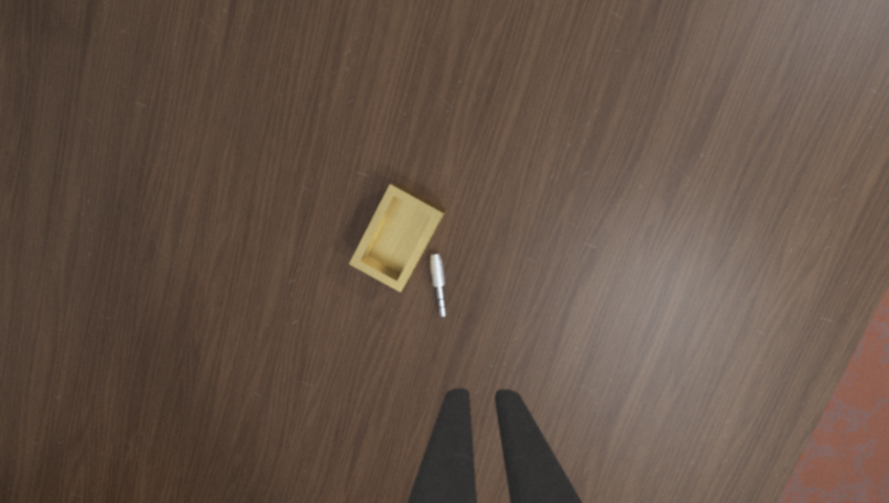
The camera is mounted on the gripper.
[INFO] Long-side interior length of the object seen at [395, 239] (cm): 6 cm
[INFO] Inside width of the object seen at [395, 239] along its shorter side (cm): 4 cm
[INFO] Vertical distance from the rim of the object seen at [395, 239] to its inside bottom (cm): 3 cm
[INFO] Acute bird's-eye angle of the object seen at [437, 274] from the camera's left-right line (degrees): 83°
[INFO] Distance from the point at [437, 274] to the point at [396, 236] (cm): 5 cm
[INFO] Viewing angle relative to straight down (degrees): 11°
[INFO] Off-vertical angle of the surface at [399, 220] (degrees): 90°
